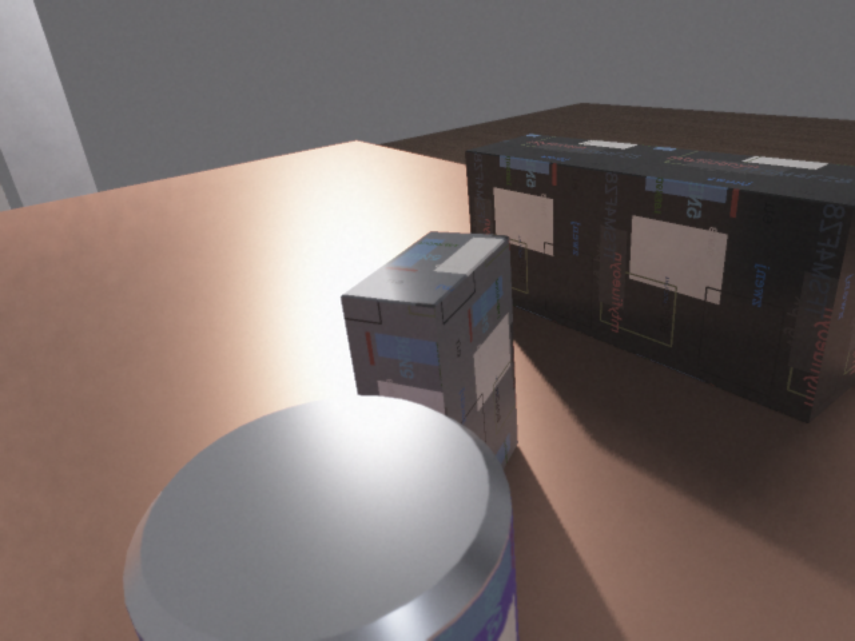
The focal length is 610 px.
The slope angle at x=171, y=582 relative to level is 0 degrees.
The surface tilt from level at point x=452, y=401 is 90 degrees.
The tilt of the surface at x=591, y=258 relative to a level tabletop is 90 degrees.
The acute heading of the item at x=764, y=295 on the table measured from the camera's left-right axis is 53 degrees.
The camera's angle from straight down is 64 degrees.
